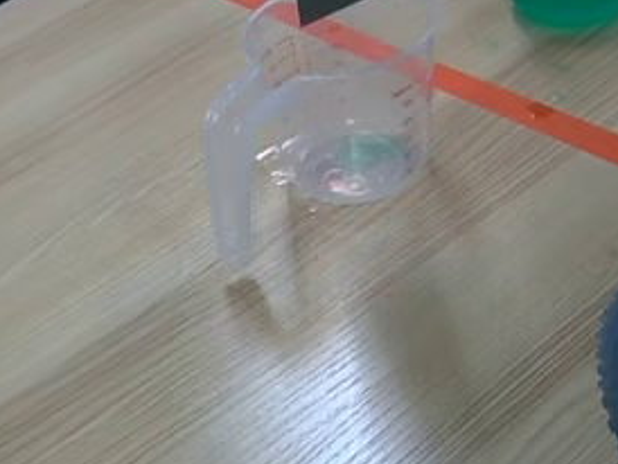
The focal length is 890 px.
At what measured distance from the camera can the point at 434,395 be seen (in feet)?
1.187

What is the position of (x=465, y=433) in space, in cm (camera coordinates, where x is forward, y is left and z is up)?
(34.7, -5.9, -7.8)

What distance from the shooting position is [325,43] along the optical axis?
0.466 m

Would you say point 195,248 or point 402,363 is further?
point 195,248

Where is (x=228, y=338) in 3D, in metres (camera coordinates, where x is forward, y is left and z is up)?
(0.400, 0.037, -0.049)

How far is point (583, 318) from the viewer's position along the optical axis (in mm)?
381

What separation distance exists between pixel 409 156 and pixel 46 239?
0.198 meters

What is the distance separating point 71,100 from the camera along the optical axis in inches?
22.85

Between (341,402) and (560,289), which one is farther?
(560,289)

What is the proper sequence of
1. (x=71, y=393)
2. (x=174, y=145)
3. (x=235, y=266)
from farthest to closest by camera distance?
(x=174, y=145) → (x=235, y=266) → (x=71, y=393)

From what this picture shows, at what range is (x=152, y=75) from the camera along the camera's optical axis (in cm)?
58.4

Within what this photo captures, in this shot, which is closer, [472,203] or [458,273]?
[458,273]

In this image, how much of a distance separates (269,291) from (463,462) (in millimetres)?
126

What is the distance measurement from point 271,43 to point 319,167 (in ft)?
0.233

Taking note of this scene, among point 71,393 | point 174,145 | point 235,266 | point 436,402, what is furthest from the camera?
point 174,145

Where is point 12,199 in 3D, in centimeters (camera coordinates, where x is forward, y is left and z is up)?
(50.7, 17.5, 2.0)

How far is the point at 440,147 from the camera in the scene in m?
0.478

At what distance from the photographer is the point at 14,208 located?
1.644ft

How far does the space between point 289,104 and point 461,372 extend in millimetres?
138

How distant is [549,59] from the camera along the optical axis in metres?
0.521

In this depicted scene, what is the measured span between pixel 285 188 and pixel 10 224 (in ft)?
0.522

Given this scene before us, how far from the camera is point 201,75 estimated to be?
22.57 inches

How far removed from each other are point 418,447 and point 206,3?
0.409m
